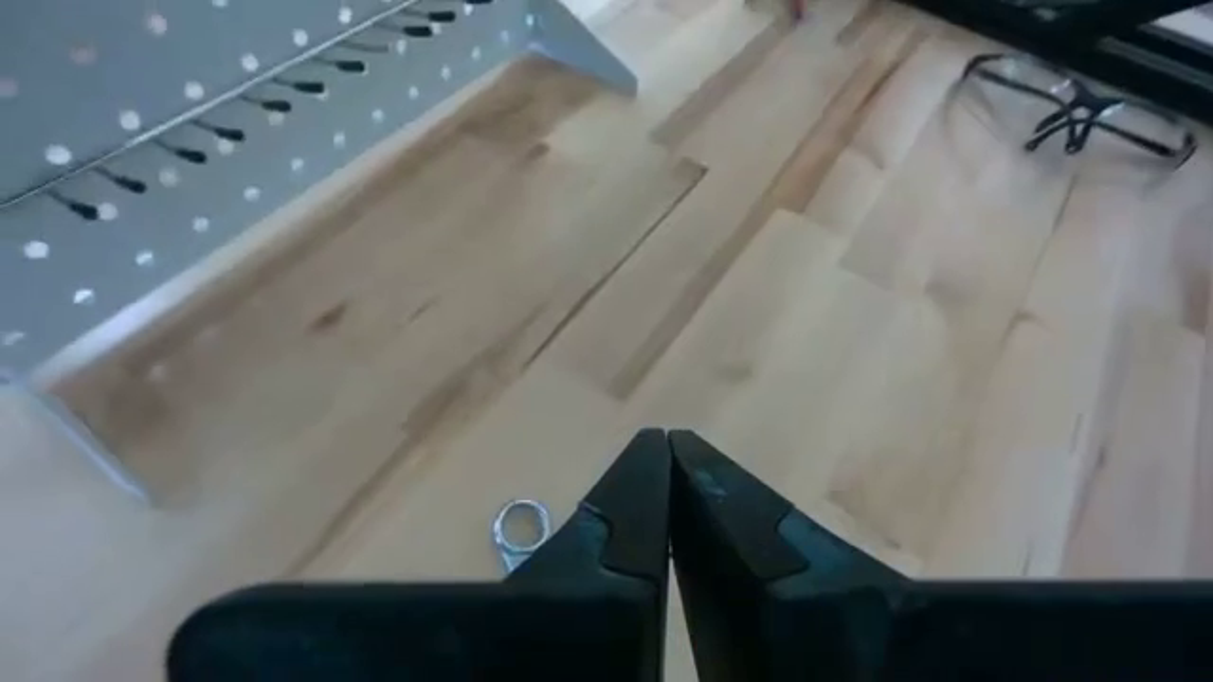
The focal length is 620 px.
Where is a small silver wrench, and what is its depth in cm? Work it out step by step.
Position in the image: (516, 535)
Edges: (498, 548), (542, 506)
Span in the image = sqrt((542 - 498)^2 + (548 - 506)^2) = 61 px
True span ≈ 2.2 cm
Depth = focal length * true span / span in the image = 620 * 2.2 / 61 = 22.4 cm
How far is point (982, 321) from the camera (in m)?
0.31
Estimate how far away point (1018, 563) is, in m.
0.24
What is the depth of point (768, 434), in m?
0.26
